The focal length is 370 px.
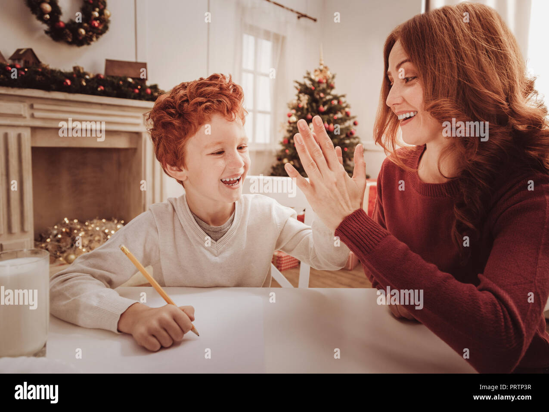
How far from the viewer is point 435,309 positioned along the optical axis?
637 millimetres

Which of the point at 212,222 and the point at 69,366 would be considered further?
the point at 212,222

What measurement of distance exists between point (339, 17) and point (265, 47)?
1.23 meters

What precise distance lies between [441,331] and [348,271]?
3011 millimetres

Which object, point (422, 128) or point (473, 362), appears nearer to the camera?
point (473, 362)

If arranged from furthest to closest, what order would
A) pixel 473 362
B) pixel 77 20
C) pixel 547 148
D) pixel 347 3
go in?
pixel 347 3 → pixel 77 20 → pixel 547 148 → pixel 473 362

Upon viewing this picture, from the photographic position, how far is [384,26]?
14.7ft

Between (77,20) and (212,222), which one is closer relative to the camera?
(212,222)

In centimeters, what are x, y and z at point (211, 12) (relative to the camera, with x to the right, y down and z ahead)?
(-69, -209, 396)

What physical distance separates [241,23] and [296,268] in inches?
113

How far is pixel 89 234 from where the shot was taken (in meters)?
2.93

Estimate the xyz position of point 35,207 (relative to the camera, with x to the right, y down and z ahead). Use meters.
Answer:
(-2.06, 0.02, 3.15)

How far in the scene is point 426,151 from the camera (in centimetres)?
103

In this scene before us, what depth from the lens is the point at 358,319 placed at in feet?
2.54

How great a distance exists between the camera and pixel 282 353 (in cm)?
63

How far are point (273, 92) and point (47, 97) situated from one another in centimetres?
273

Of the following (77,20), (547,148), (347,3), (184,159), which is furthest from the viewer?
(347,3)

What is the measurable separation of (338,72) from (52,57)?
3467 millimetres

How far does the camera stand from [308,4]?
5.00 meters

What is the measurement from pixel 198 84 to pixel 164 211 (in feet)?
1.26

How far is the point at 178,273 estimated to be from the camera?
1.05m

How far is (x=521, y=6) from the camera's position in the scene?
3.00 meters
